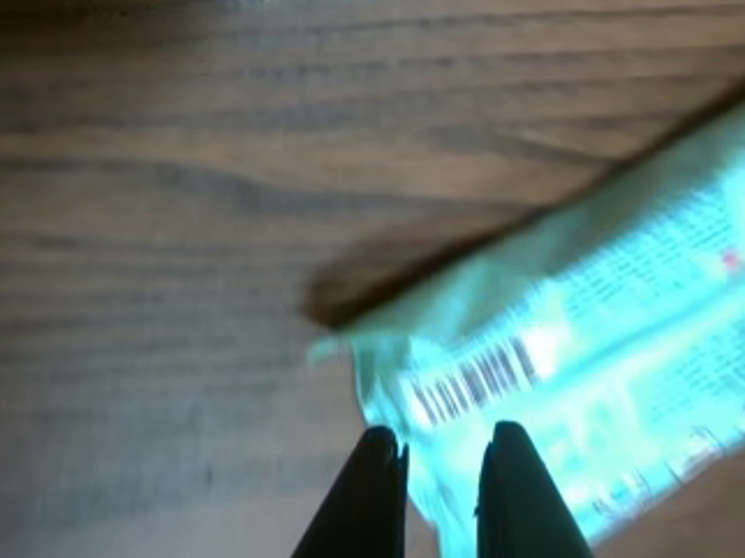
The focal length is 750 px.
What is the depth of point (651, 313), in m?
0.152
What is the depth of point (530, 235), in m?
0.158
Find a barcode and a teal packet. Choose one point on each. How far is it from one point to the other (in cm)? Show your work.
Barcode: at (493, 373), depth: about 14.6 cm
Teal packet: at (653, 322), depth: about 15.3 cm
Gap across the image: about 3.4 cm
Depth gap = 15.3 - 14.6 = 0.7 cm
Total distance = sqrt(gap across the image^2 + depth gap^2) = sqrt(3.4^2 + 0.7^2) = 3.5 cm
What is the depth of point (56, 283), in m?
0.132
